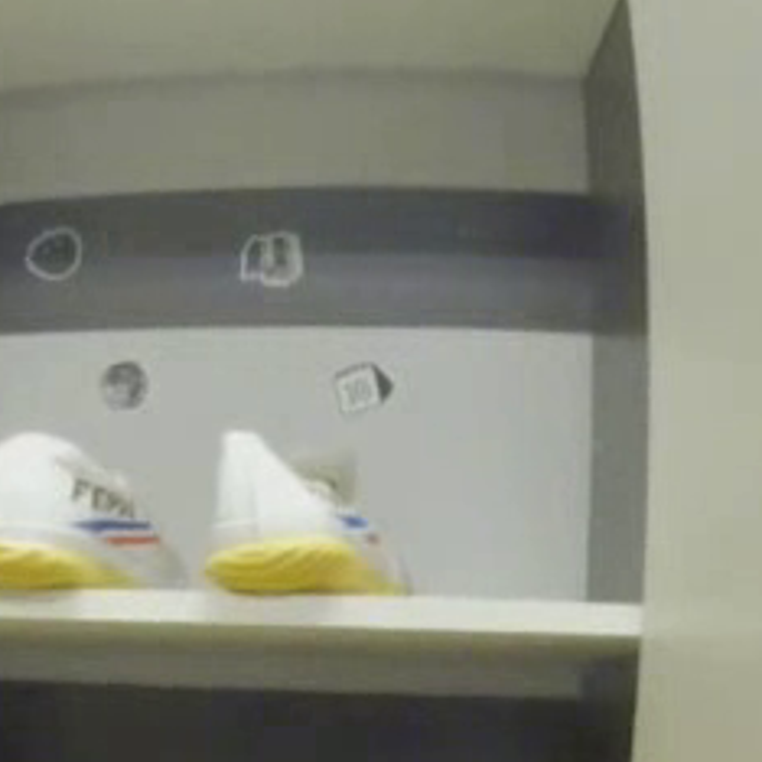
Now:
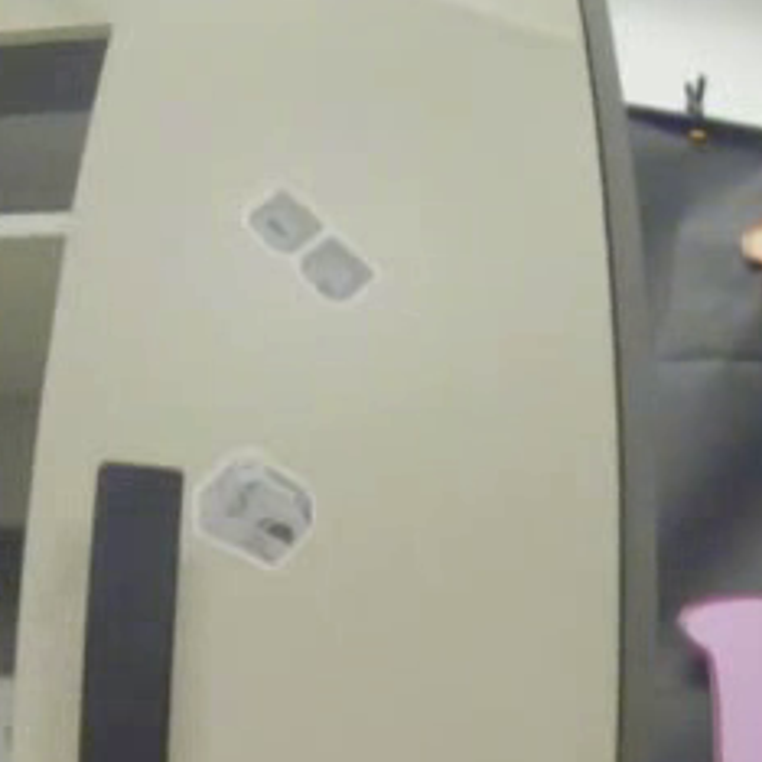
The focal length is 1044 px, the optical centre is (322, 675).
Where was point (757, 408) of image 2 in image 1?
out of view
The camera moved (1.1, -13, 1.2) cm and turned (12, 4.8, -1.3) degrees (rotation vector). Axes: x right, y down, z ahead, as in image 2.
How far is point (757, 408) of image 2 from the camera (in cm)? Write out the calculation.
Same point in image 1: out of view, so can't triangulate
Depth ≈ 101.0 cm
